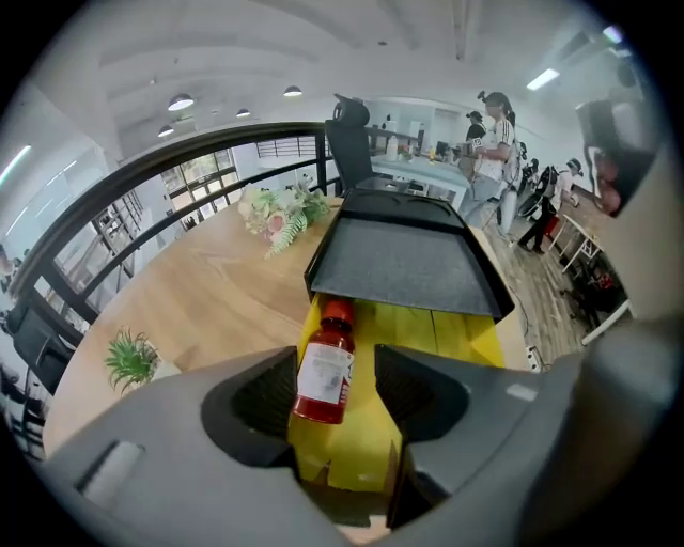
The yellow box at (x=434, y=333) or the point at (x=388, y=182), which one's closer? Answer in a sentence.
The yellow box at (x=434, y=333) is closer.
Need depth of the small bottle at (x=324, y=363) from the camera. Tell me briefly.
Close to 117 millimeters.
Given the point at (x=278, y=143) and the point at (x=227, y=310), return the one closer to the camera. Answer in a sentence.
That would be the point at (x=227, y=310).
When you look at this photo, can you tell me which of the two, the point at (x=450, y=213) or the point at (x=364, y=251), is positioned farther away from the camera that took it? Tell me briefly.
Probably the point at (x=450, y=213).
What distance is the point at (x=238, y=303) from the camera at? Tell me briefly.
Maybe 212 millimeters.
Looking at this photo, what's the depth of the point at (x=464, y=185)? Tell me briefly.
About 804 millimeters from the camera.
What's the straight distance from the small bottle at (x=324, y=363) over to the yellow box at (x=434, y=333)? Tell me briefly.
Estimated: 134 millimeters.
